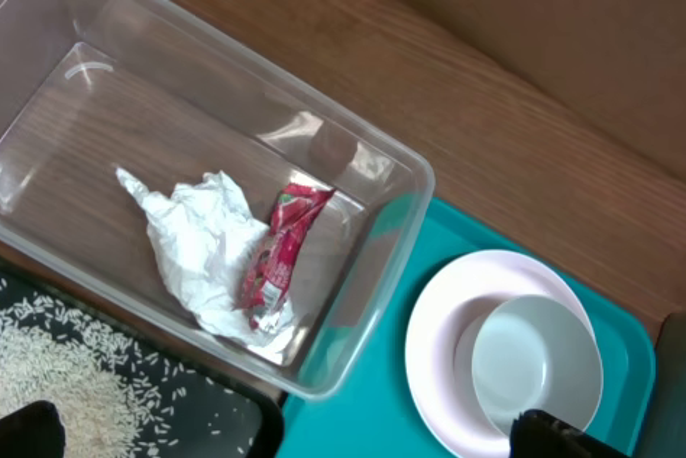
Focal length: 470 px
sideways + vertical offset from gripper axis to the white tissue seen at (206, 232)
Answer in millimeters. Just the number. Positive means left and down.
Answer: [62, 60]
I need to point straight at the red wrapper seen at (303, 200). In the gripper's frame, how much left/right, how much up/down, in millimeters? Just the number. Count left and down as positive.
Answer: [-10, 54]
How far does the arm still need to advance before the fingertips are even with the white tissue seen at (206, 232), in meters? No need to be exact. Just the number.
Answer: 0.25
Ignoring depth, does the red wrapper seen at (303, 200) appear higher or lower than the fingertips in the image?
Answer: higher
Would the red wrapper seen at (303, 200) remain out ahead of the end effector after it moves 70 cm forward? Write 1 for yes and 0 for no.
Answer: 0
